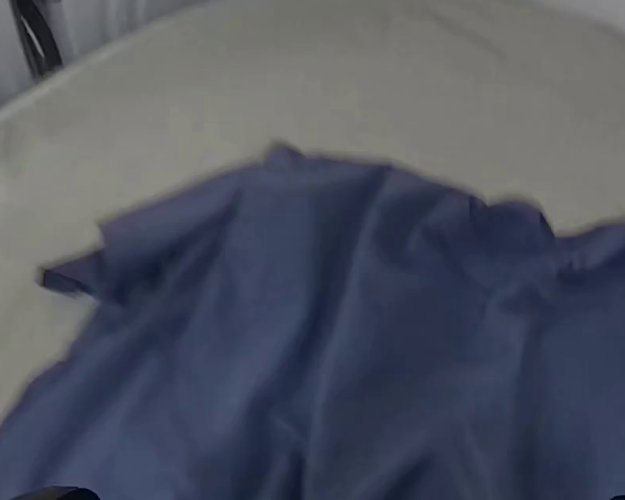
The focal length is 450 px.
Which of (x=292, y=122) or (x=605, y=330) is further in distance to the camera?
(x=292, y=122)

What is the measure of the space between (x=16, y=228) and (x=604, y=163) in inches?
18.74

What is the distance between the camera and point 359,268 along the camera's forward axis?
0.741ft

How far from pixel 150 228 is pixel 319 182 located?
10.6cm

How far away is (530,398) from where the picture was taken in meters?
0.176

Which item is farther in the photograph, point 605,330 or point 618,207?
point 618,207

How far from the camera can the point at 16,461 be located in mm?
176

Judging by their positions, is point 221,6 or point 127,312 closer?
point 127,312

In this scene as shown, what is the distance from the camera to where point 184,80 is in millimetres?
468

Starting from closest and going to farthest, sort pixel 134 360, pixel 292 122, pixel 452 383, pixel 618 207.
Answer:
pixel 452 383
pixel 134 360
pixel 618 207
pixel 292 122

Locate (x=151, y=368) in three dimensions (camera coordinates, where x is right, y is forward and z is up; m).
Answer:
(-0.081, 0.210, -0.058)

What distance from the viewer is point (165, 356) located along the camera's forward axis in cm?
21.5

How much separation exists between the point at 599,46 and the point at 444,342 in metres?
0.683

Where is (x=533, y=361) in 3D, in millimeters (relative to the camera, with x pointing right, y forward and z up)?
(103, 188, -52)

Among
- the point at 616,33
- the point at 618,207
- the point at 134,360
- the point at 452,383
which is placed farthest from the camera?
the point at 616,33

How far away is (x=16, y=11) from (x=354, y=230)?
0.783 metres

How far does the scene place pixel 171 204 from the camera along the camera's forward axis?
0.898 feet

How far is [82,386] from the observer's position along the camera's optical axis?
0.202 meters

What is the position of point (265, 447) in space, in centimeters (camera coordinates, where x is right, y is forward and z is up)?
(-2.1, 18.0, -8.4)

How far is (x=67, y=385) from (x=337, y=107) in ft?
1.017

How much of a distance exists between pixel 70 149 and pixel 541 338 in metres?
0.408

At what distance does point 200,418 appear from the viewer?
0.624ft

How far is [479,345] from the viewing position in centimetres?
19.6
